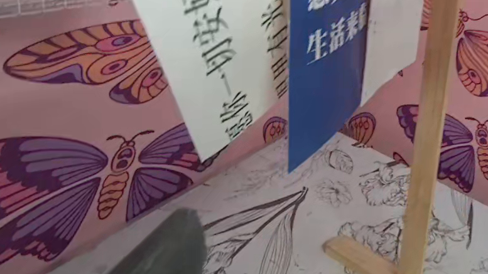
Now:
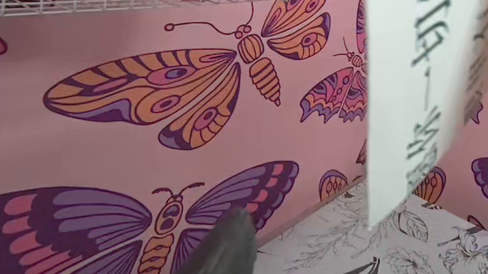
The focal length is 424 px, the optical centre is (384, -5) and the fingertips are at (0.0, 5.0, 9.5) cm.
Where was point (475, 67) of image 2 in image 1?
[277, 65]
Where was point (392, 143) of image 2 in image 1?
[203, 121]
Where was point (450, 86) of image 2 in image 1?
[253, 79]
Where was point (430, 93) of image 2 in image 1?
[230, 86]
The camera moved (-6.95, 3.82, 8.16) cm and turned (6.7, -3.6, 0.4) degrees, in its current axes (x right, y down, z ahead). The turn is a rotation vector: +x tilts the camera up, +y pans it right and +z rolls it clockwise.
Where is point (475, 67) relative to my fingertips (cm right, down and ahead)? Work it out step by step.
Same point in image 1: (277, 65)
Lens distortion: small
Corrected for the turn = (277, 65) rotated by (-6.7, 3.6, -0.4) degrees = (303, 117)
Disparity in x = 303 - 475 = -172 px
Pixels from centre = 303 - 384 = -81 px
Depth = (focal length * move right - pixels from centre * move ahead) / disparity = (424 * (-6.95) - (-81) * 8.16) / (-172) = (-2946.8 - (-660.96)) / (-172) = -2285.84 / (-172) = 13.3 cm
Right of the camera: about 2.9 cm
Down from the camera: about 2.1 cm
Offset = (right, down, depth) - fingertips = (2.9, 2.1, 13.3) - (0.0, 5.0, 9.5) = (2.9, -2.9, 3.8) cm
Between the fingers? no
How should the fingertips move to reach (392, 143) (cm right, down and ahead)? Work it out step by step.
Same point in image 1: (203, 121)
Lens distortion: small
Corrected for the turn = (203, 121) rotated by (-6.7, 3.6, -0.4) degrees = (228, 174)
Disparity in x = 228 - 392 = -164 px
Pixels from centre = 228 - 384 = -156 px
Depth = (focal length * move right - pixels from centre * move ahead) / disparity = (424 * (-6.95) - (-156) * 8.16) / (-164) = (-2946.8 - (-1272.96)) / (-164) = -1673.84 / (-164) = 10.2 cm
Right of the camera: about 0.2 cm
Down from the camera: about 3.3 cm
Offset = (right, down, depth) - fingertips = (0.2, 3.3, 10.2) - (0.0, 5.0, 9.5) = (0.2, -1.7, 0.7) cm
Between the fingers? maybe
